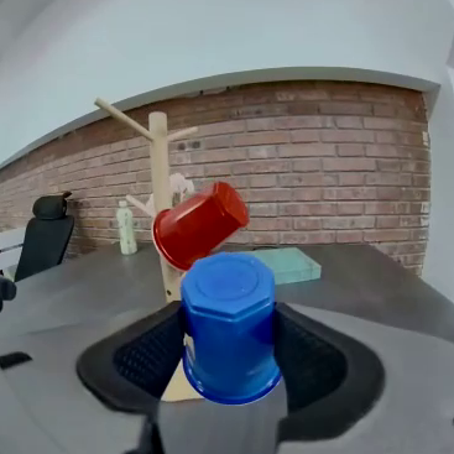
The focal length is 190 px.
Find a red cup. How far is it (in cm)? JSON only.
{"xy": [191, 229], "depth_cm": 16.1}
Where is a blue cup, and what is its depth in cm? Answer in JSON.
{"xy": [229, 288], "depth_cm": 9.7}
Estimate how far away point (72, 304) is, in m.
0.35
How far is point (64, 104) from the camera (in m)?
0.80
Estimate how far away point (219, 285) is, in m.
0.10
